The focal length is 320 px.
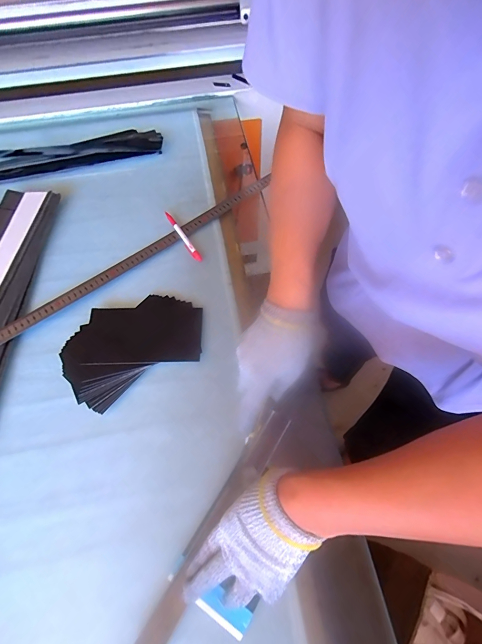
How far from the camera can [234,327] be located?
50.5 cm

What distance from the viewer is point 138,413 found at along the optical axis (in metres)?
0.456

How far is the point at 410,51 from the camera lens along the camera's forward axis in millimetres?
157

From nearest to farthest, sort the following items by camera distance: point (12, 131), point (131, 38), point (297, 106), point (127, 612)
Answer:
point (297, 106) < point (127, 612) < point (131, 38) < point (12, 131)

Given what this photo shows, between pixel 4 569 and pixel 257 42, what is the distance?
621mm

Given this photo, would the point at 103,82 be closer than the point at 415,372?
No

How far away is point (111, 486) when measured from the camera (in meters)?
0.418

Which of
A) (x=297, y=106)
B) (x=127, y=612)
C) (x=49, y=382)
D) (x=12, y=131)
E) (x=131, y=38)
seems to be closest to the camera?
(x=297, y=106)

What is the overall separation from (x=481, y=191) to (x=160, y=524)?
0.449m

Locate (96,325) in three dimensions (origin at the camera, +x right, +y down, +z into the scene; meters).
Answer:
(-0.230, 0.006, 0.513)

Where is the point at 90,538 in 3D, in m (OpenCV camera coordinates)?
(-0.183, 0.263, 0.392)

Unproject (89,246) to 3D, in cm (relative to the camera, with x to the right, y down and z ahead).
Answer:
(-29.3, -14.5, 62.2)

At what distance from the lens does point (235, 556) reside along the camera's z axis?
0.316 m

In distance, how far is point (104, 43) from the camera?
28.72 inches

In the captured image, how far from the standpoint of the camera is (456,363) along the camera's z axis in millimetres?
371

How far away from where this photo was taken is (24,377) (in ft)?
1.600

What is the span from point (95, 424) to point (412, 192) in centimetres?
46.2

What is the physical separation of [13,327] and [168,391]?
0.275 m

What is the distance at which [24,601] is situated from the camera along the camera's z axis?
0.364 m

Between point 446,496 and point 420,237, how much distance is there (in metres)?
0.167

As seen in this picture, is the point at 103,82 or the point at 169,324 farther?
the point at 103,82

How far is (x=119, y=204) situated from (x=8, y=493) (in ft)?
1.749

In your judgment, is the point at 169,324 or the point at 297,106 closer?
the point at 297,106
